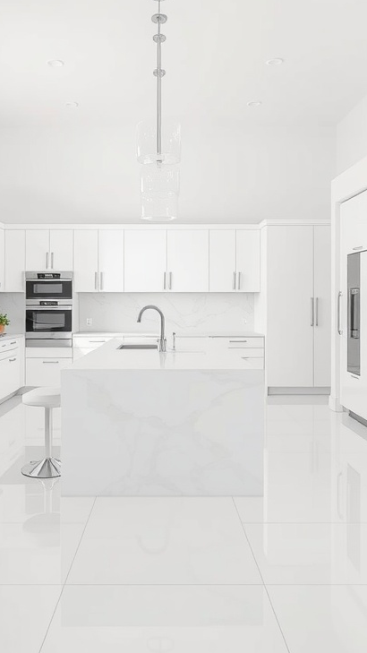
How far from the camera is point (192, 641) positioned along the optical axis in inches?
77.5

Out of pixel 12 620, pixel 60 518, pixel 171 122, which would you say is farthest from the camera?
pixel 171 122

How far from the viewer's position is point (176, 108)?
7126 millimetres

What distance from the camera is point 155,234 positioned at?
7650 mm

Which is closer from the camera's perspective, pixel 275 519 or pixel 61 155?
pixel 275 519

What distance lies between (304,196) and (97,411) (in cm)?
552

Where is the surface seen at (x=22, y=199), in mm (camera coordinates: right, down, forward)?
(-2088, -1651, 7978)

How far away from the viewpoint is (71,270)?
7.55 m

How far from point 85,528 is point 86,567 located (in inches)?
18.5

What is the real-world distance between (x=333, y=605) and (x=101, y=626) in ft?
2.70

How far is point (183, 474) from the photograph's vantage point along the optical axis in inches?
140

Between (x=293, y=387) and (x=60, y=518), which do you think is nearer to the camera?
(x=60, y=518)

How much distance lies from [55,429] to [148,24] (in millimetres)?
3481

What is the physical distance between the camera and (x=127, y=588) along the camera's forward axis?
233 centimetres

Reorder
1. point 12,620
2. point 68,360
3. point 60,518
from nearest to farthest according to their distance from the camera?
point 12,620, point 60,518, point 68,360

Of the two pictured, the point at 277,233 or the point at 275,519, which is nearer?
the point at 275,519

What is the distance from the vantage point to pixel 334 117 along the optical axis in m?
7.58

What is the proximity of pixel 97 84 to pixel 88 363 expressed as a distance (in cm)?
376

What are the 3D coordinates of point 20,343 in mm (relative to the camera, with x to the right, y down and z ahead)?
(-1929, 201, 7253)

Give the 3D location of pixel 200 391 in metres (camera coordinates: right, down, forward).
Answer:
(0.09, 0.37, 3.56)

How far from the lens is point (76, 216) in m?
8.03

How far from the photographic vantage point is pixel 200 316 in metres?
8.08

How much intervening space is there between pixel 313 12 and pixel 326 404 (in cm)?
397
